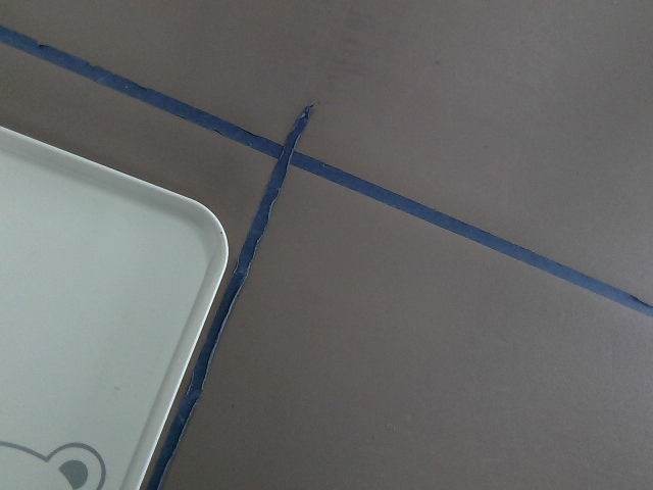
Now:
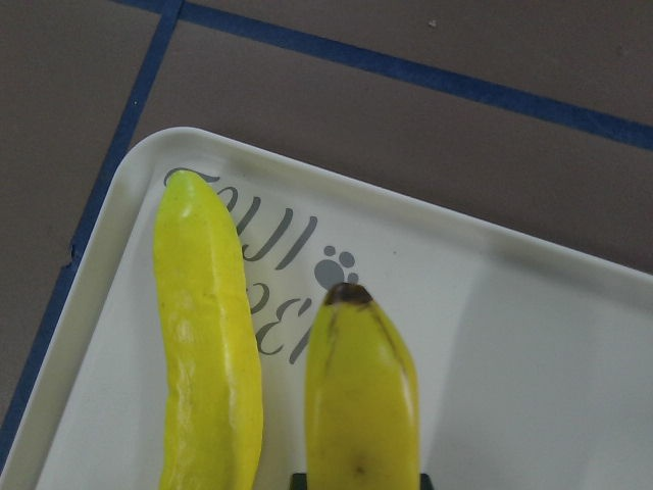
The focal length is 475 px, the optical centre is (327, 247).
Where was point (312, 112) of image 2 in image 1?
out of view
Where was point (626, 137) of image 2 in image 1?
[7, 40]
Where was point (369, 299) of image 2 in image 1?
out of view
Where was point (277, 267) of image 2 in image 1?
out of view
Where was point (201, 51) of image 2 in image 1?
out of view
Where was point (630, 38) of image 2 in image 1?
out of view
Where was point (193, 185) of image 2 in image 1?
out of view
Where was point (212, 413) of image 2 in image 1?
out of view
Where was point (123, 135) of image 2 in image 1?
out of view
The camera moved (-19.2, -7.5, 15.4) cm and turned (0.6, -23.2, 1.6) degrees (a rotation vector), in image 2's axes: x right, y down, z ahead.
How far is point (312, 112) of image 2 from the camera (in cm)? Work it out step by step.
Match in image 1: out of view, so can't triangulate
Estimated depth ~ 22.0 cm
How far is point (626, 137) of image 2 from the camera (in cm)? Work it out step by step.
Match in image 1: (7, 40)
Lens distortion: small
Without the rotation = (7, 40) rotated by (-0.6, 23.2, -1.6) degrees = (233, 83)
Parallax in x = 233 - 626 = -393 px
Pixels from centre = 233 - 327 = -94 px
Depth = (focal length * move right - pixels from centre * move ahead) / parallax = (475 * (-19.2) - (-94) * 15.4) / (-393) = (-9120 - (-1447.6)) / (-393) = -7672.4 / (-393) = 19.5 cm
